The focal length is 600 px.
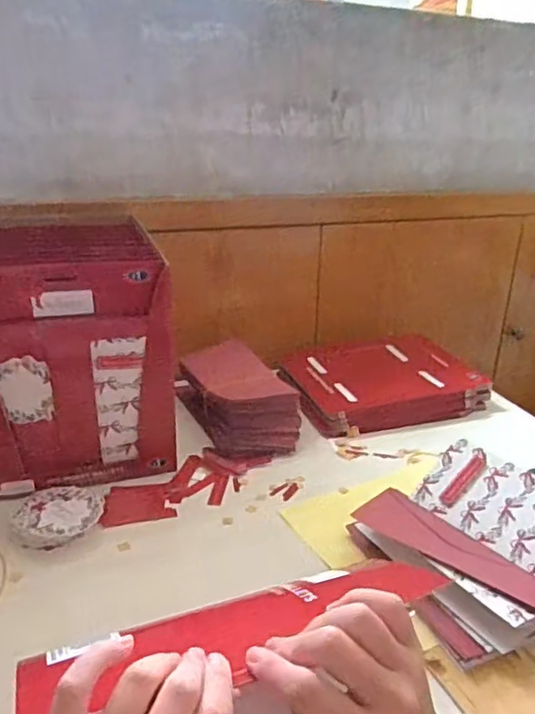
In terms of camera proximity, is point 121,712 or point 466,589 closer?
point 121,712

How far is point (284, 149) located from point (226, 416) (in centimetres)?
41.3

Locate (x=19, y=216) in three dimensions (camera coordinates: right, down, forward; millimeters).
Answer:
(-293, -163, 742)

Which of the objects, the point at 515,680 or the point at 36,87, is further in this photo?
the point at 36,87

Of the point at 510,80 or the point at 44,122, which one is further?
the point at 510,80

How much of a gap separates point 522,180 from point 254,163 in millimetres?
504

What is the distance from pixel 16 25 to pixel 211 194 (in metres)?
0.288

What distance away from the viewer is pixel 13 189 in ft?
2.549

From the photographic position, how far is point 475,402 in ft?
2.758

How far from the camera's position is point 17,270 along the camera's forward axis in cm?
57.6

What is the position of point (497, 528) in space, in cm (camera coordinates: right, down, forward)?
(21.4, 16.1, 54.6)

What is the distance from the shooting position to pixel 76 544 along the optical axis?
0.576m

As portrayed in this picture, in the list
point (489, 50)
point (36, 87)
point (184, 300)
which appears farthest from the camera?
point (489, 50)

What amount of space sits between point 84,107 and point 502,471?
64.9 centimetres

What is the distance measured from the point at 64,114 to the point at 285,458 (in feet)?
1.627

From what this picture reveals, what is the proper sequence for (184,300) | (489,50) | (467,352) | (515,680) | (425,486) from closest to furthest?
(515,680) → (425,486) → (184,300) → (489,50) → (467,352)

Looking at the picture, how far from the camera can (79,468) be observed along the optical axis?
2.125 ft

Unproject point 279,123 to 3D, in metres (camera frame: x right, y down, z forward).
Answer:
(0.017, -0.326, 0.883)

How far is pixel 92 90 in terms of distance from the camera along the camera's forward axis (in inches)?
30.59

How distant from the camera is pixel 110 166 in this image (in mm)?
809

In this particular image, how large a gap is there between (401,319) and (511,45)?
449 millimetres

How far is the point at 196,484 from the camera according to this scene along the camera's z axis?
2.185ft

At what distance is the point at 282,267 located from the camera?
3.105ft
